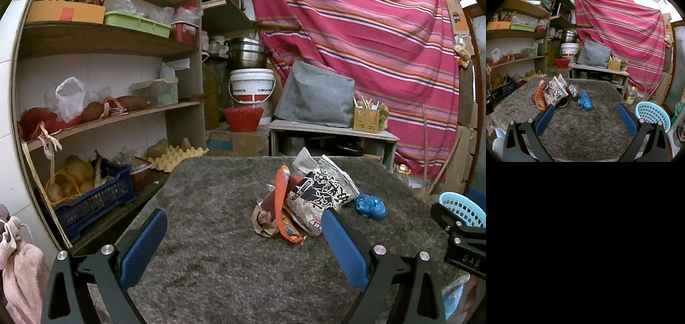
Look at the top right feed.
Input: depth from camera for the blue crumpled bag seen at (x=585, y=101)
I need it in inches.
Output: ~12.4 in
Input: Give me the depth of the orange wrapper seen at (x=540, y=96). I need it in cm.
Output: ~29.5 cm
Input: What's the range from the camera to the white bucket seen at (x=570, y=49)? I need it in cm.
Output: ~108.7 cm
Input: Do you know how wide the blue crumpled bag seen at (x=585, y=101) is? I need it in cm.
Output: ~5.3 cm
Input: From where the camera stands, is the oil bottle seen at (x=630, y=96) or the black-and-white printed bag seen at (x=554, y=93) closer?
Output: The black-and-white printed bag
